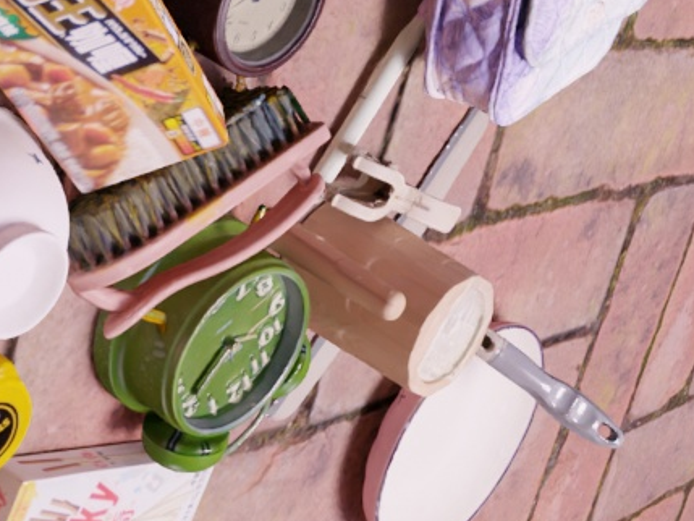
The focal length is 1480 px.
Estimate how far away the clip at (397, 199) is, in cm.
87.5
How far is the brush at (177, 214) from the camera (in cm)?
73.1
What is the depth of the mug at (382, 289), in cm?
86.3
